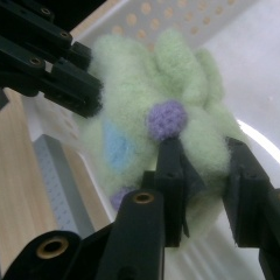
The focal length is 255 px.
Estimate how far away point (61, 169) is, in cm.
15.1
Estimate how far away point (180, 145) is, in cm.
8.9
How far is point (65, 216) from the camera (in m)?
0.128
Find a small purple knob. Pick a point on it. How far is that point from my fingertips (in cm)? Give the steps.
Where the fingertips would meet: at (196, 154), depth ≈ 11.2 cm
Small purple knob: at (167, 119), depth ≈ 9.1 cm
Forward = object depth − fingertip depth = 9.1 − 11.2 = -2.1 cm
Right of the fingertips ≈ -1.2 cm
Down from the fingertips ≈ -1.4 cm
Straight-line distance = √(forward² + right² + down²) = √((-2.1)² + (-1.2)² + (-1.4)²) = 2.8 cm
